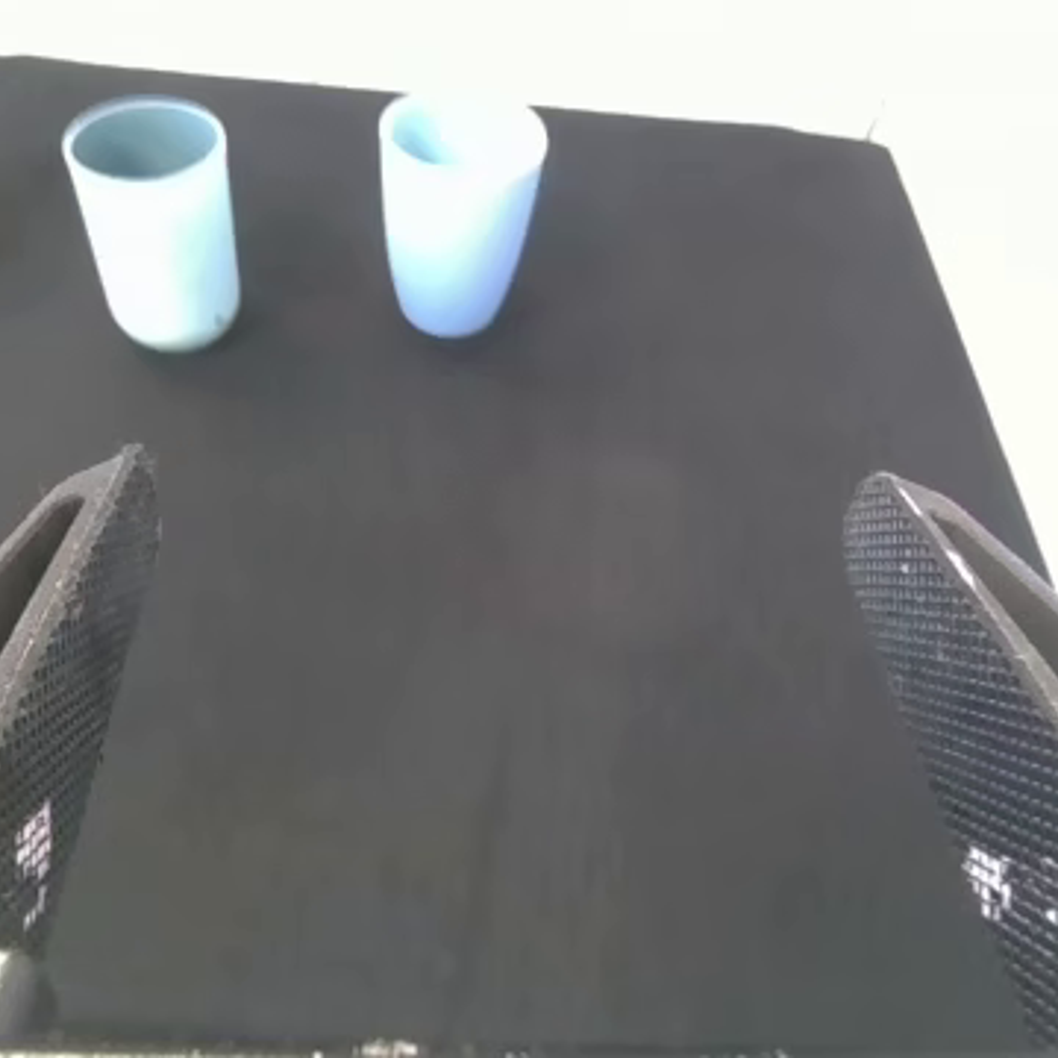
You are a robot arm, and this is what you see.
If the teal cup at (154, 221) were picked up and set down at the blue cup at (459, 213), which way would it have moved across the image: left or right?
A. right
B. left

A. right

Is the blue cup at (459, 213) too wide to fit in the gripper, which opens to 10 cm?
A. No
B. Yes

A. No

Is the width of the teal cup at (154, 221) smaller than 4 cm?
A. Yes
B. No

B. No

